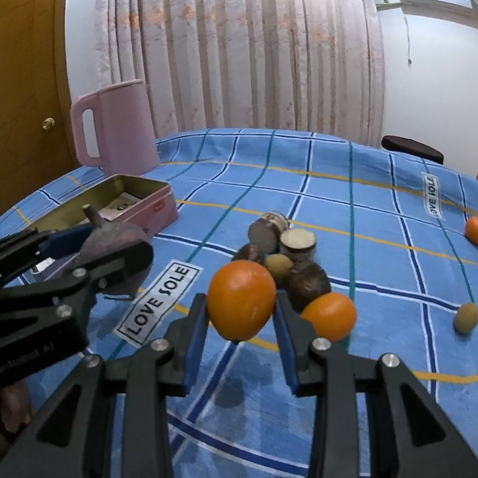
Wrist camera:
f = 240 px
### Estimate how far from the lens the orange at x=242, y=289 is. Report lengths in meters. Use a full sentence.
Relative to the camera, the orange at x=242, y=289 sits at a depth of 0.105 meters.

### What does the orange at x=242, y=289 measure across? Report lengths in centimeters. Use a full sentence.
The width of the orange at x=242, y=289 is 3.2 centimeters.

